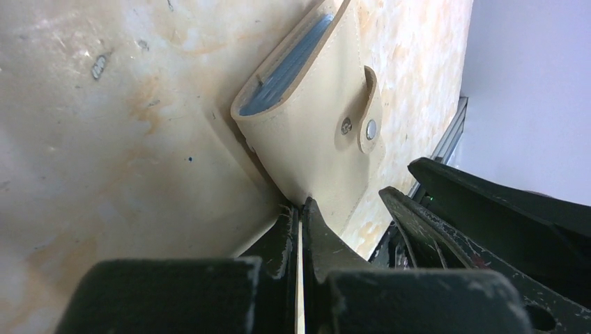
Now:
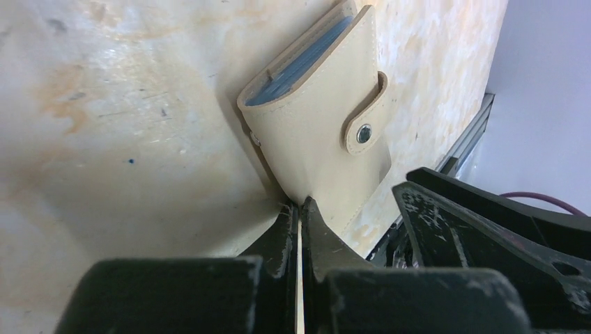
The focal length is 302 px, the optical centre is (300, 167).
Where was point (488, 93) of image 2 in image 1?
[462, 97]
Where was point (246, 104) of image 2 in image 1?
moved
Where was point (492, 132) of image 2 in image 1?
[469, 132]
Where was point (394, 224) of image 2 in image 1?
[393, 222]
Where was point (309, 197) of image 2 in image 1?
on the gripper
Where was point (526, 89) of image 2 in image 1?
[495, 90]
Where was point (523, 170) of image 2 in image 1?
[501, 165]
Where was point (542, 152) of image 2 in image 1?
[516, 147]
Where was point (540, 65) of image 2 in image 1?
[505, 68]
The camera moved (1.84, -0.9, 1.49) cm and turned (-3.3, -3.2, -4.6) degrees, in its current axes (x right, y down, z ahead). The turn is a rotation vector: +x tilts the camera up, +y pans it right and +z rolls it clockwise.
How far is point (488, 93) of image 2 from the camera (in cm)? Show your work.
In image 1: (462, 97)
Lens distortion: small
With the camera's turn undone = (462, 97) rotated by (3.3, 3.2, 4.6) degrees = (493, 90)
Shift in x = 493 - 488 = 5 px, too small to triangulate
Estimated depth ≈ 54.8 cm
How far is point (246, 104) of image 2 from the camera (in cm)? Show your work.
In image 1: it moved, so can't triangulate
Estimated depth ≈ 10.4 cm
